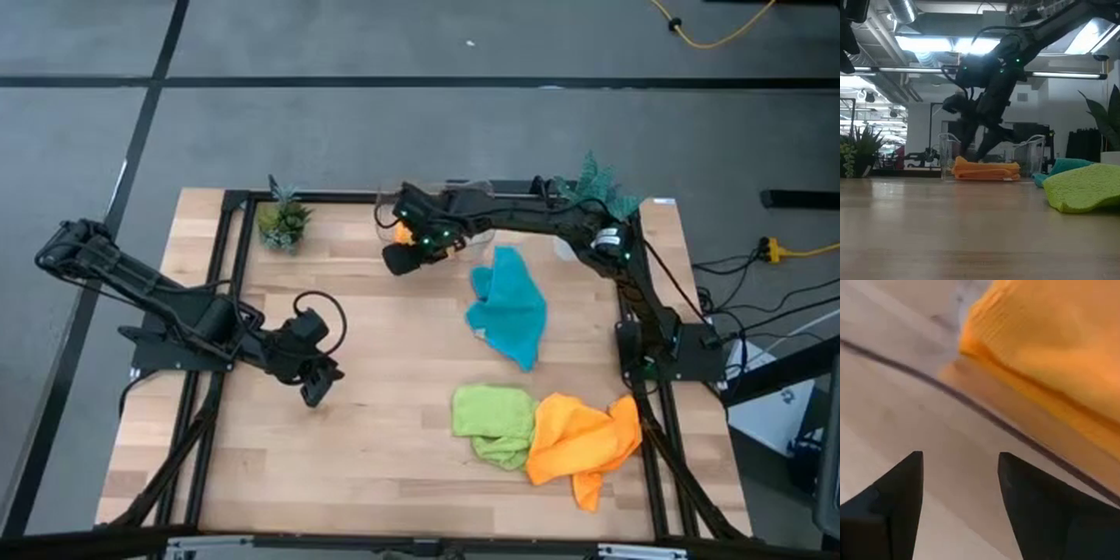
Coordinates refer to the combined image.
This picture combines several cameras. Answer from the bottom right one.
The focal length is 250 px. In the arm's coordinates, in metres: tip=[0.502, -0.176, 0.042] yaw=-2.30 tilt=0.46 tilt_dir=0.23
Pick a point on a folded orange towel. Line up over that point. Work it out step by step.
Folded orange towel: at (1084, 365)
Where the gripper would land: (989, 444)
Gap right in the picture ≈ 0.047 m
Gap up in the picture ≈ 0.043 m
Picture right, in the arm's axes = (cos(yaw), sin(yaw)) = (cos(-2.30), sin(-2.30)) = (-0.666, -0.746)
Picture up, in the arm's axes = (-sin(yaw), cos(yaw)) = (0.746, -0.666)
Move = gap right × picture right + gap up × picture up = 0.047 × (-0.666, -0.746) + 0.043 × (0.746, -0.666) = (0.001, -0.064) m
New position = tip + move = (0.502, -0.176) + (0.001, -0.064) = (0.503, -0.240) m
Length of the move = √(0.001² + (-0.064)²) = 0.064 m
Lined up already (within 0.02 m)? 0.064 ≥ 0.02, so no
